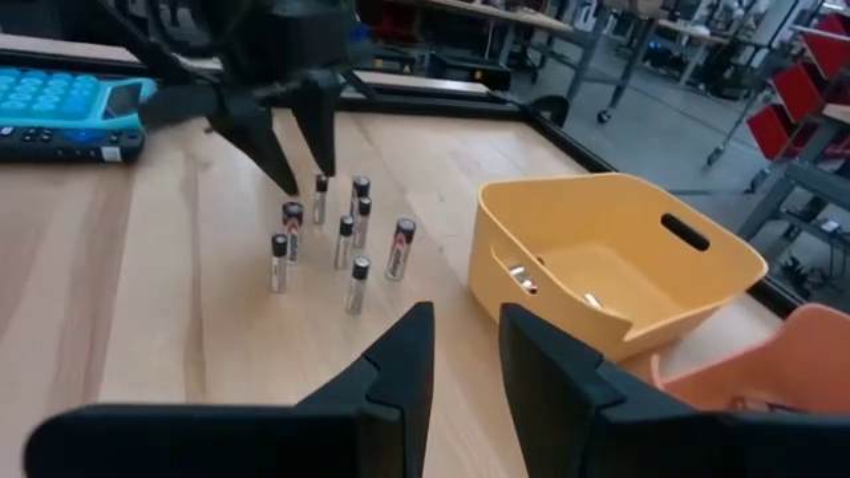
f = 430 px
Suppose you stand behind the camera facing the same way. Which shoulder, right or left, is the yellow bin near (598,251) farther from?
Left.
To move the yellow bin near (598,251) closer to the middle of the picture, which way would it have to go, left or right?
Left.
